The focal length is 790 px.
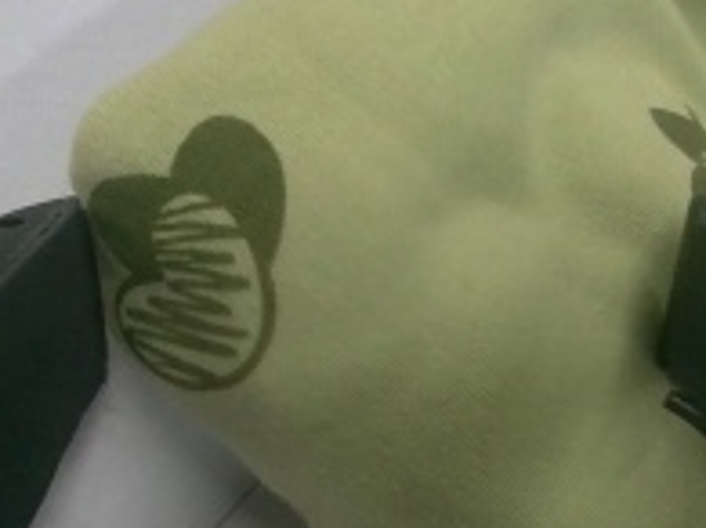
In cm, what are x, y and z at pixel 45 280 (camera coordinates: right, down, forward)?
(-3.0, 0.2, 7.7)

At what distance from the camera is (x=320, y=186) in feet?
0.286

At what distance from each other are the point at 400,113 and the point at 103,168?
34mm

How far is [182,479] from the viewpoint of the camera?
0.108m

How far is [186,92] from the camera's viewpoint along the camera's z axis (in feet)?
0.282

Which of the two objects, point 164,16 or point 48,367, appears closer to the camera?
point 48,367

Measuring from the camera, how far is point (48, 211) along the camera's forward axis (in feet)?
0.273

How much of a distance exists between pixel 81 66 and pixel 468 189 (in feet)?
0.213

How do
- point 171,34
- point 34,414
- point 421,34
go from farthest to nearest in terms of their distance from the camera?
point 171,34 → point 421,34 → point 34,414

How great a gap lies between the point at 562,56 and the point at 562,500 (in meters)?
0.056

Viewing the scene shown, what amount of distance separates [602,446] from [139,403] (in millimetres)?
62

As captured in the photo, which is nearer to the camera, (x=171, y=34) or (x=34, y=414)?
(x=34, y=414)

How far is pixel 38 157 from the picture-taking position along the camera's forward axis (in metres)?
0.114

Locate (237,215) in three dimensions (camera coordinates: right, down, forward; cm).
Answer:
(-1.3, -0.5, 8.6)

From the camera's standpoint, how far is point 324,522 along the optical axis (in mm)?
93

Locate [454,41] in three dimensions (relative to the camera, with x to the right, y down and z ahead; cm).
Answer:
(1.2, -2.6, 9.6)

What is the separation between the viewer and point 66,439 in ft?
0.267

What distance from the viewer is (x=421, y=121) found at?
9.2 cm

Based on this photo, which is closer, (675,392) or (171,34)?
(675,392)

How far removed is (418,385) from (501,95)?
0.038 m

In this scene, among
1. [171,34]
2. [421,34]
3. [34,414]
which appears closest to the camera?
[34,414]

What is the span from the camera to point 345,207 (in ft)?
0.287
